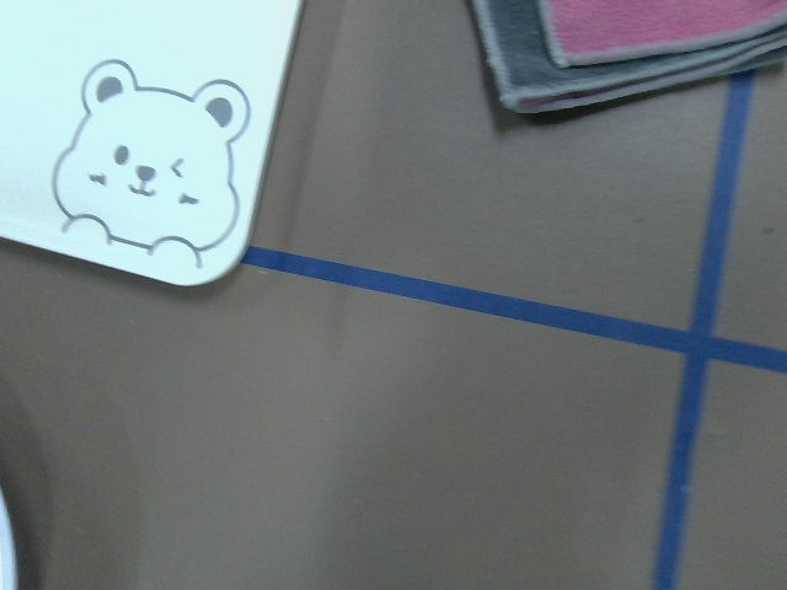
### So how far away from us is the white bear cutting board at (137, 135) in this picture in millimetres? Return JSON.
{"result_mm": 308}

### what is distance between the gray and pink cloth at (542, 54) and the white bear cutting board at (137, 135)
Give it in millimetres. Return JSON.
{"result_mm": 216}

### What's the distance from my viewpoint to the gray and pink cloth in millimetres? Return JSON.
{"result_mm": 269}

